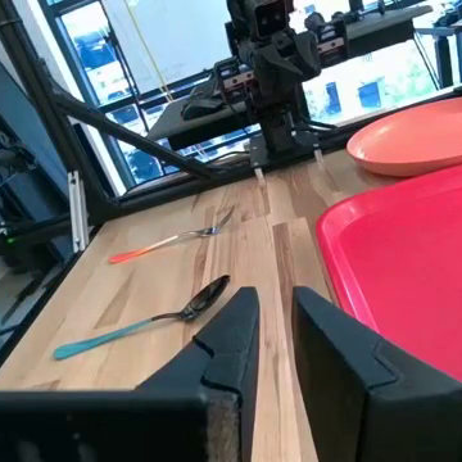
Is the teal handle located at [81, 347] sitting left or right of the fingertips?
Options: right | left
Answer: left
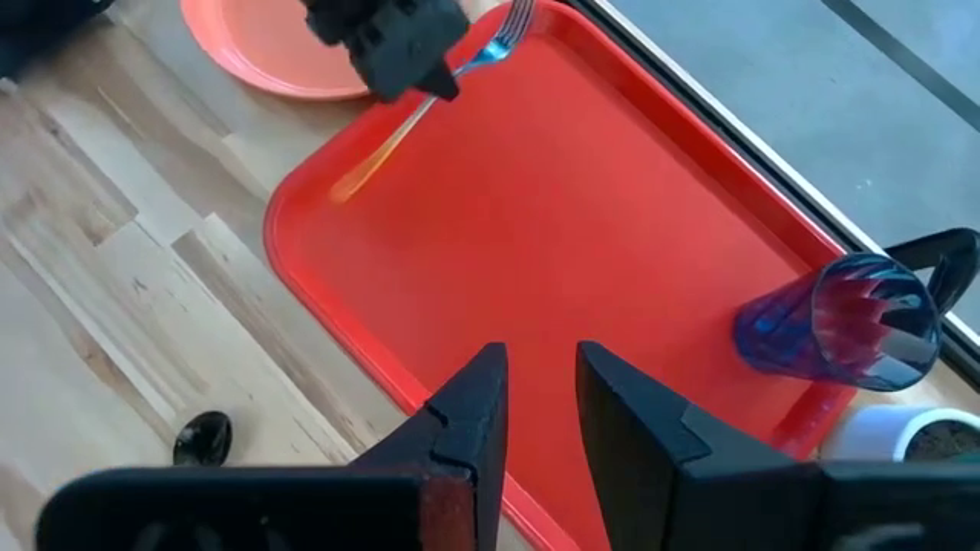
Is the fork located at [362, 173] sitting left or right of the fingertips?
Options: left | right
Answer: left
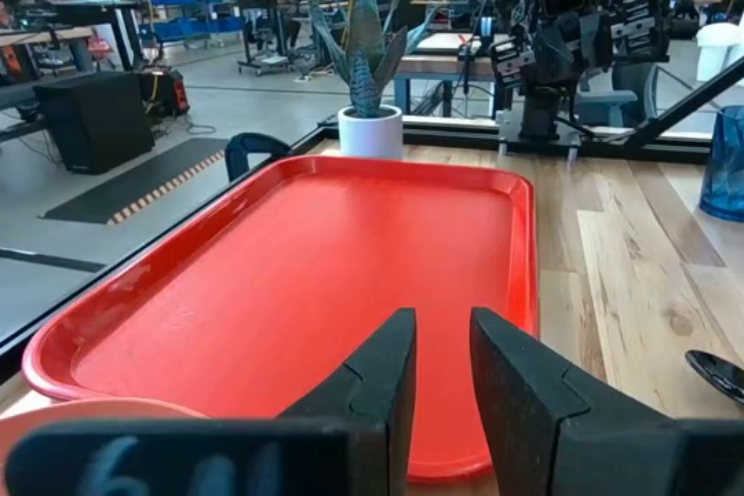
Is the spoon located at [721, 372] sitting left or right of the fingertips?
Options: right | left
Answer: right
